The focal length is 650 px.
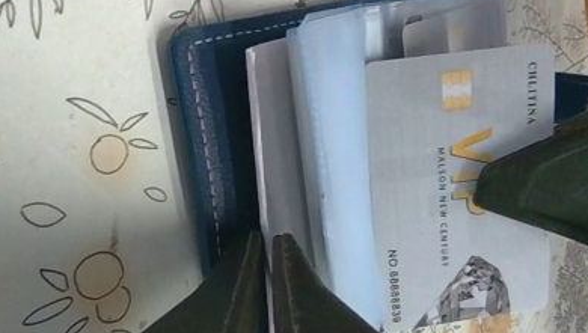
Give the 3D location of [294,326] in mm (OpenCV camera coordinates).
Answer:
(0, 22, 91)

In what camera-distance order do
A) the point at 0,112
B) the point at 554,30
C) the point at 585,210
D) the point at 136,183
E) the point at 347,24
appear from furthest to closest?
1. the point at 554,30
2. the point at 585,210
3. the point at 347,24
4. the point at 136,183
5. the point at 0,112

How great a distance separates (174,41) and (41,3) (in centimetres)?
2.9

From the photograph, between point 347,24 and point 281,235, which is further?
point 347,24

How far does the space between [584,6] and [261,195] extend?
25.3cm

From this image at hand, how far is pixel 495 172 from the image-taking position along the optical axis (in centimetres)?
18.9

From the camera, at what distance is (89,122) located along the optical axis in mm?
123

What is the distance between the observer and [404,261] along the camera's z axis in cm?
19.3

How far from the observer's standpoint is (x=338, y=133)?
0.161 meters

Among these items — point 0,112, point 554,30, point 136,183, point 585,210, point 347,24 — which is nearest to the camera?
point 0,112

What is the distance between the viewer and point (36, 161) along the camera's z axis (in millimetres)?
116

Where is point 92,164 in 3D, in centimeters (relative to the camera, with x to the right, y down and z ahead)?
(-3.9, 0.0, 12.5)

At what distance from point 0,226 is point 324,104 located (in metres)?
0.077

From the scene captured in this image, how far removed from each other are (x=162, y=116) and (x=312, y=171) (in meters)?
0.039

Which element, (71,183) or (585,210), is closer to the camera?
(71,183)

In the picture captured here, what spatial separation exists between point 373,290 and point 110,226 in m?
0.082

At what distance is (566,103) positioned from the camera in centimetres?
24.1

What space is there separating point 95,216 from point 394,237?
0.093 m

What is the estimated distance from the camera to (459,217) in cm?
19.6

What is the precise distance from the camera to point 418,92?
0.605 ft

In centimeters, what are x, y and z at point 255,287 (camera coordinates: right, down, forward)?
(-0.6, 2.0, 10.7)

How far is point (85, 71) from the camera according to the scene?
122mm

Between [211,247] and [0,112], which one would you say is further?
[211,247]
